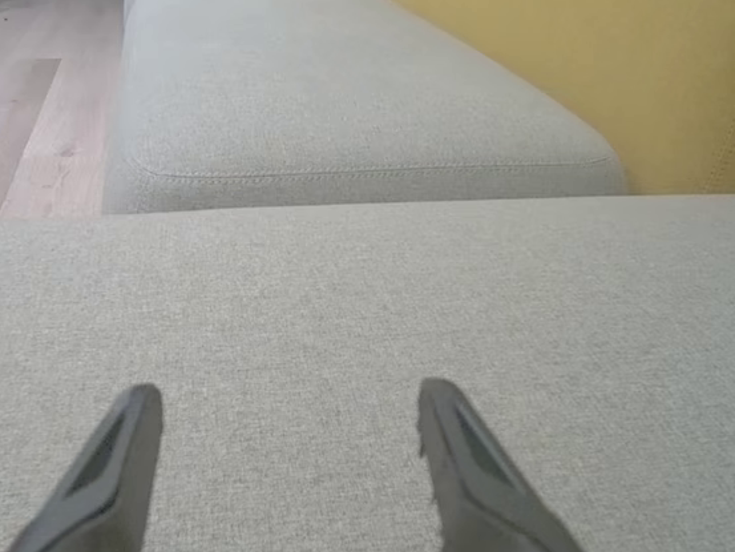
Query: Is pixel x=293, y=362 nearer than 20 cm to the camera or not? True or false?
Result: False.
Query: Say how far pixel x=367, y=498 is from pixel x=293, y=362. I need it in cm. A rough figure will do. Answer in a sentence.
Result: It comes to 8 cm.
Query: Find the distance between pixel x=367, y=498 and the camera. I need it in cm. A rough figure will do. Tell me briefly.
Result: Maybe 25 cm.
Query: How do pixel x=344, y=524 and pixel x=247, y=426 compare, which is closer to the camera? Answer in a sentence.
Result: Pixel x=344, y=524 is closer to the camera.
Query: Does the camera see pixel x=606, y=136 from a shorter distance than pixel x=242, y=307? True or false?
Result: False.
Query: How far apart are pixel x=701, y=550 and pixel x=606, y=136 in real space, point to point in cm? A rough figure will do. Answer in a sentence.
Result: The distance is about 69 cm.
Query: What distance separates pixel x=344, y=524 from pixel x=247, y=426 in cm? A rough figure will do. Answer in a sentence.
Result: I'd say 6 cm.
